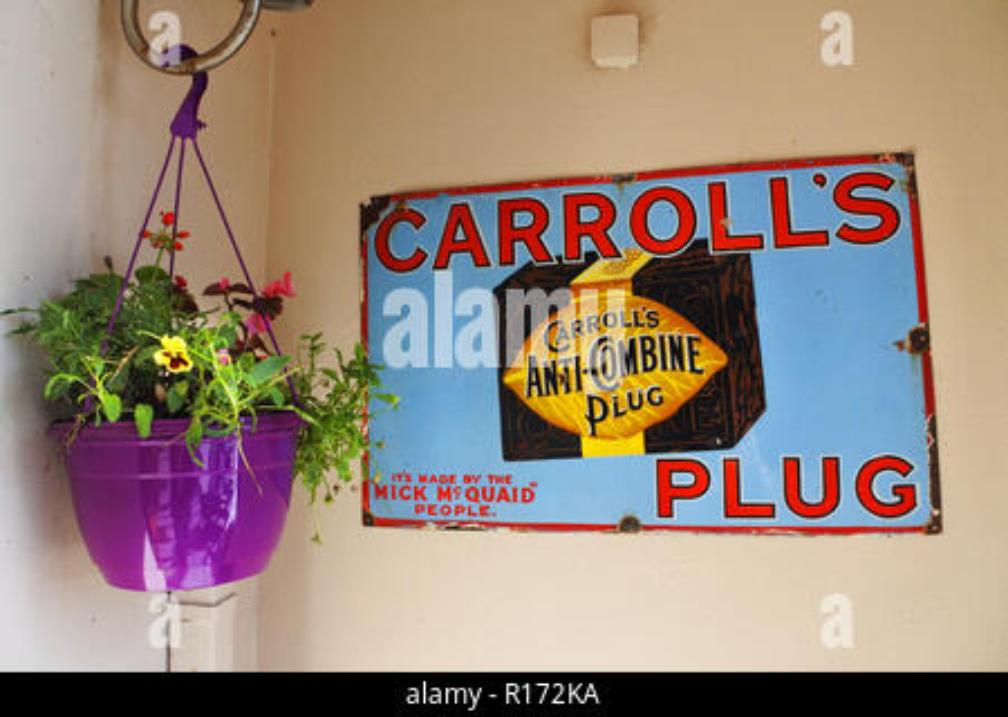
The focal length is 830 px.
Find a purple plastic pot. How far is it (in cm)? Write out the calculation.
Location: (180, 500)
Endpoints: (75, 507), (290, 494)
Size in the image = sqrt((290 - 75)^2 + (507 - 494)^2) = 215 px
Physical size: about 22.9 cm
Depth = focal length * physical size / size in the image = 830 * 22.9 / 215 = 88.4 cm
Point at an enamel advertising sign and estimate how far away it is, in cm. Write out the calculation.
Location: (657, 352)
Endpoints: (375, 357), (926, 348)
Size in the image = sqrt((926 - 375)^2 + (357 - 348)^2) = 551 px
Physical size: about 84.8 cm
Depth = focal length * physical size / size in the image = 830 * 84.8 / 551 = 127.7 cm
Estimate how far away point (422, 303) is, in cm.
134.6
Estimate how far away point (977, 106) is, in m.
1.25
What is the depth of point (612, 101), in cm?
133.0
